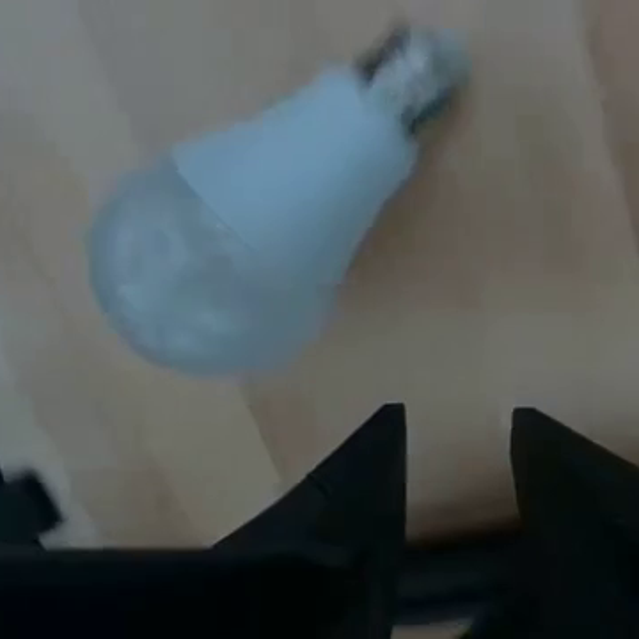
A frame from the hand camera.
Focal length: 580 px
[INFO] the bulb in-plane gripper correction: 48mm to the left; 30mm up.
[INFO] range to the bulb: 125mm.
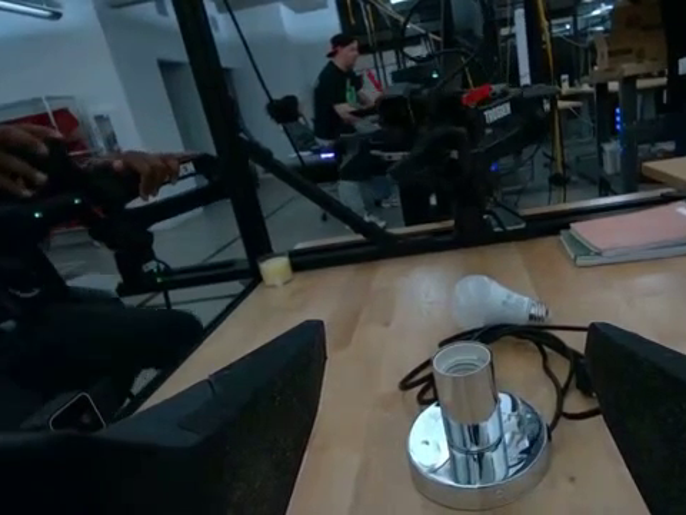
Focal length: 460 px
[INFO] range to the lightbulb: 468mm.
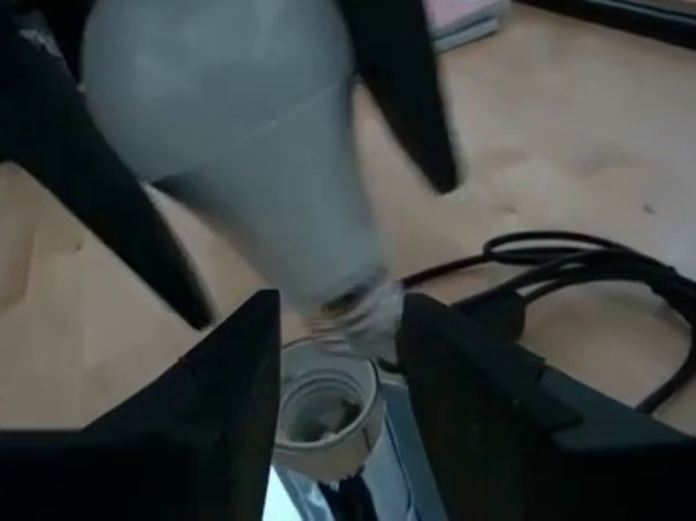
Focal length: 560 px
[INFO] range to the bulb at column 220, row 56: 101mm.
